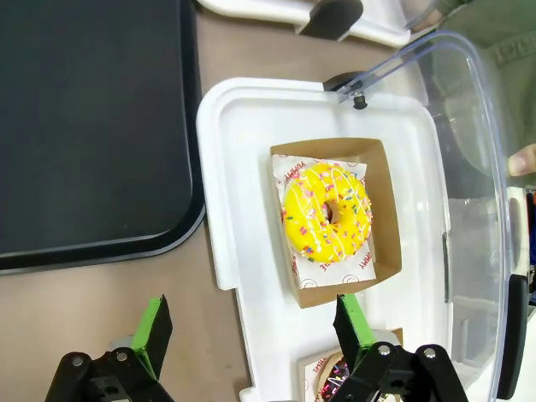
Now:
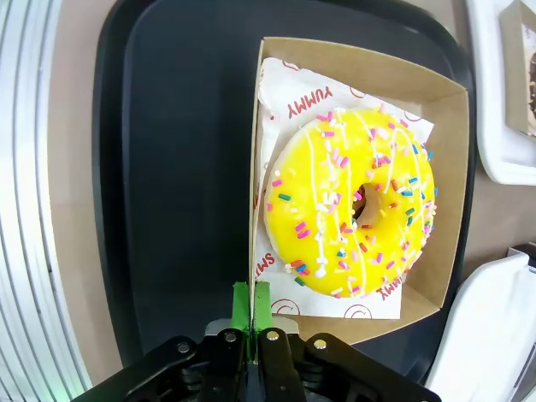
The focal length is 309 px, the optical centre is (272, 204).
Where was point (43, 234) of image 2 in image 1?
out of view
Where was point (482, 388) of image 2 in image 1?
[378, 295]
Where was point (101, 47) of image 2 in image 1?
out of view
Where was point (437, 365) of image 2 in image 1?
[207, 190]
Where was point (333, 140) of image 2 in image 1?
moved
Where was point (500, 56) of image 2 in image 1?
out of view
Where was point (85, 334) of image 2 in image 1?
out of view
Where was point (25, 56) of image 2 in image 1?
out of view
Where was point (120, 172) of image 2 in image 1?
out of view
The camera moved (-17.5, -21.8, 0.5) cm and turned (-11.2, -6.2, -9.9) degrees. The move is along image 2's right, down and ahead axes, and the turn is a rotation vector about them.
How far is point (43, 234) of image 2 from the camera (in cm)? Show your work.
Match in image 1: out of view, so can't triangulate
Depth ≈ 14.6 cm
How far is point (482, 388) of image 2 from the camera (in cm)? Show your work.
Match in image 1: (378, 295)
Lens distortion: too large to triangulate
Depth ≈ 33.0 cm
